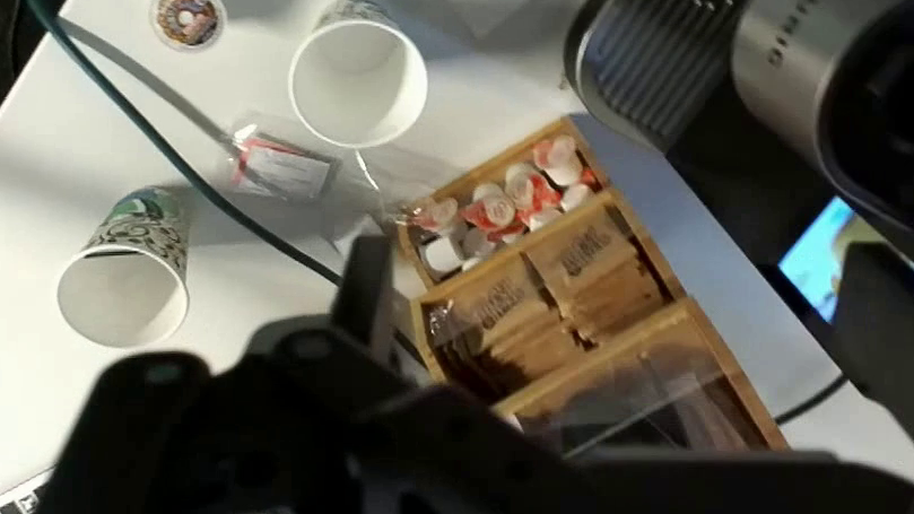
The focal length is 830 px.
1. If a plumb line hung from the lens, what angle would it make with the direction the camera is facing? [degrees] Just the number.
34
